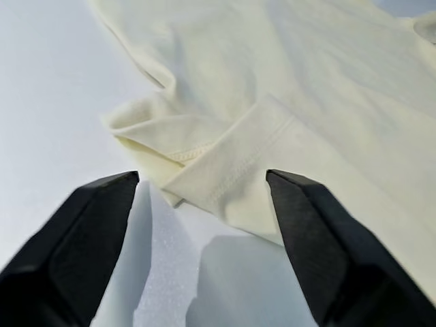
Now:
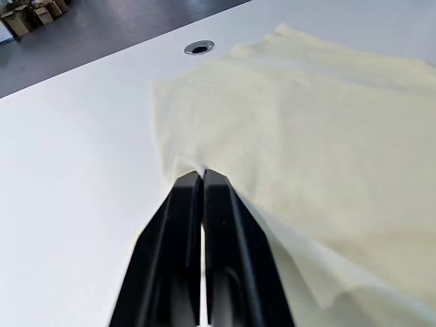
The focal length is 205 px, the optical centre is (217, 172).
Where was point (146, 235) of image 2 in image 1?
on the gripper
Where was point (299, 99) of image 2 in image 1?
[237, 22]
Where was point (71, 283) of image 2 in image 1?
out of view
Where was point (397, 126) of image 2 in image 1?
[332, 75]
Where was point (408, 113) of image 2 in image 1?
[342, 65]
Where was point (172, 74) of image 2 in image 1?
out of view
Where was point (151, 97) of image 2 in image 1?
out of view
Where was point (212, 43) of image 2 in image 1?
out of view
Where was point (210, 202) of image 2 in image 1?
on the gripper
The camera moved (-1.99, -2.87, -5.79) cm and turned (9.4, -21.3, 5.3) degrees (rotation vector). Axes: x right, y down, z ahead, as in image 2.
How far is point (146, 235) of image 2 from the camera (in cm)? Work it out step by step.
In image 1: it moves with the camera, so can't triangulate
Depth by eye ≈ 6.3 cm
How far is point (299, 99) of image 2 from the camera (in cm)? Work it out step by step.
In image 1: (237, 22)
Lens distortion: small
With the camera's turn undone = (237, 22) rotated by (-9.4, 21.3, -5.3) degrees = (301, 53)
Disparity in y = 53 - 99 = -46 px
Pixels from centre = 53 - 172 = -119 px
Depth = (focal length × move down - pixels from centre × move ahead) / disparity = (205 × (-2.87) - (-119) × (-5.79)) / (-46) = (-588.35 - 689.01) / (-46) = -1277.36 / (-46) = 27.8 cm
